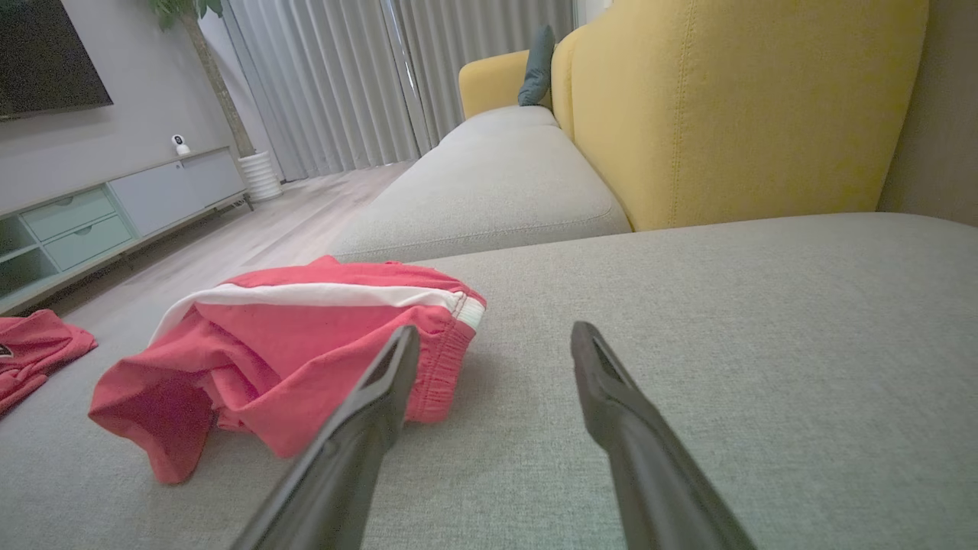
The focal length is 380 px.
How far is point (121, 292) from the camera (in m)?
1.771
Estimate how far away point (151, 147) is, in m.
2.444
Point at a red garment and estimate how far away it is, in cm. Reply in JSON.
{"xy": [306, 344], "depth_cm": 20.3}
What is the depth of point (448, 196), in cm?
72.2
